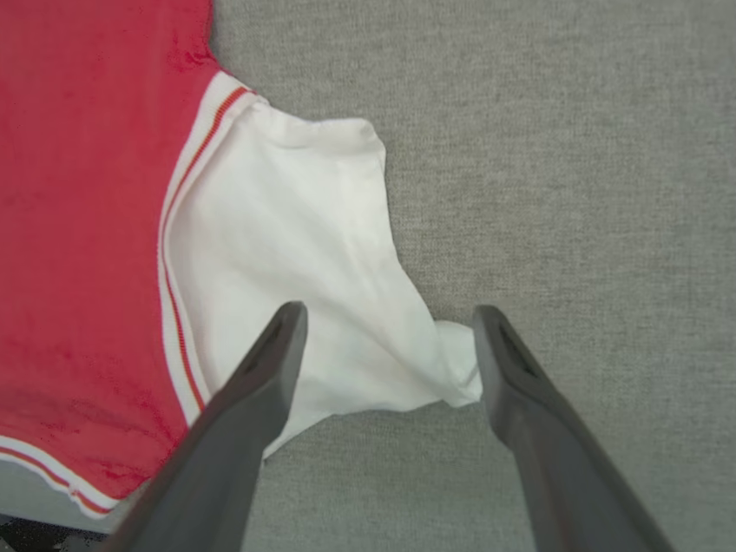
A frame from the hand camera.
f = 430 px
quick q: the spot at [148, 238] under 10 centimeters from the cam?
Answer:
no
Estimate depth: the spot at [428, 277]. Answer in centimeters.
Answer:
about 15.2 centimeters
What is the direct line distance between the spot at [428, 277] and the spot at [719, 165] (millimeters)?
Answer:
about 103 millimeters
